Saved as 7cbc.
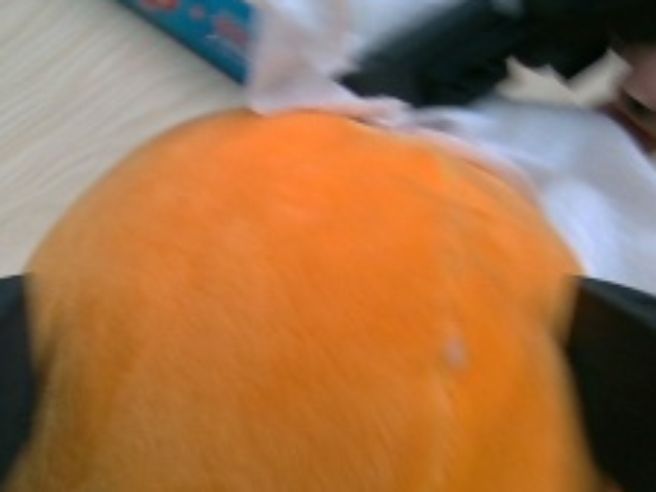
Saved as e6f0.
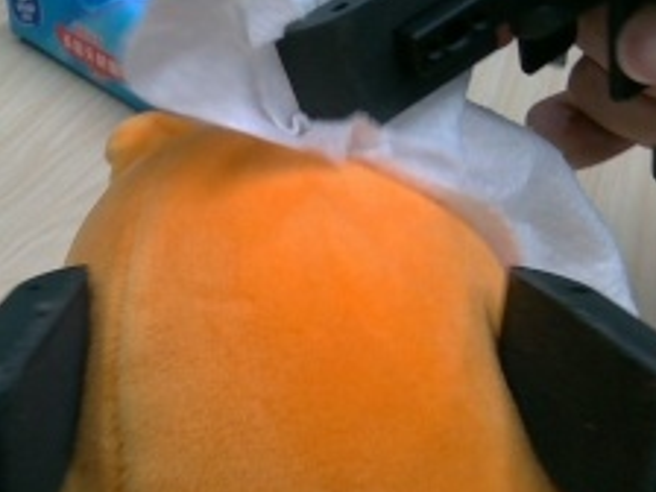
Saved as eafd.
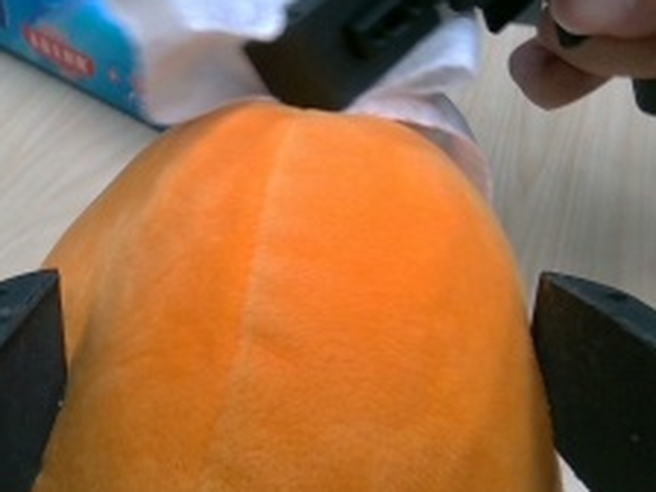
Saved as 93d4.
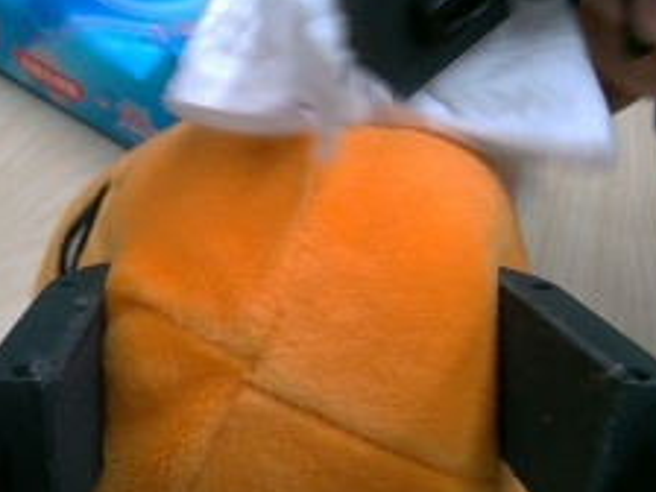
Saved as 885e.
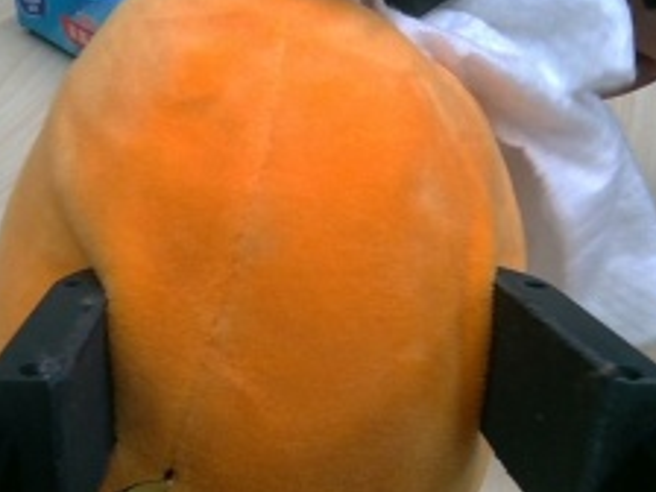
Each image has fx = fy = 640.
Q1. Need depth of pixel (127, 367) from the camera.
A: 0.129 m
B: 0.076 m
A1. B

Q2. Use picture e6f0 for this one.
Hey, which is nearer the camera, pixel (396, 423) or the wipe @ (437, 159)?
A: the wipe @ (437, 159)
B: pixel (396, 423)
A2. B

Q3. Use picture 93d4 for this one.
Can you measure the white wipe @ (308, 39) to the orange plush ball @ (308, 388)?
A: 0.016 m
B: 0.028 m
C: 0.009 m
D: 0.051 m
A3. D

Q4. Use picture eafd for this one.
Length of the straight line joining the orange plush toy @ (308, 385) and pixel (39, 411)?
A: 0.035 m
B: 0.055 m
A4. A

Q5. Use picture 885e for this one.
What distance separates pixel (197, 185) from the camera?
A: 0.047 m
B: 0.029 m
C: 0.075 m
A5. C

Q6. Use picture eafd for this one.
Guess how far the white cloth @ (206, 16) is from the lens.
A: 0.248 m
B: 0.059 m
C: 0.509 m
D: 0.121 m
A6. D

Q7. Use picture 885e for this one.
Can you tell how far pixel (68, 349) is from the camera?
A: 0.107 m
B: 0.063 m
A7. B

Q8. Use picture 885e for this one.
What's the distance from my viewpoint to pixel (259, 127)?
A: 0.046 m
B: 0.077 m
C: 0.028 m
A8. B

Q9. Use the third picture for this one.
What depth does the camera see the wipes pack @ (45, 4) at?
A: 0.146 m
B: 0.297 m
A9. B

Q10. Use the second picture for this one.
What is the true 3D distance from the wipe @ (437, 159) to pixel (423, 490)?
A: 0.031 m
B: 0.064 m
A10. B

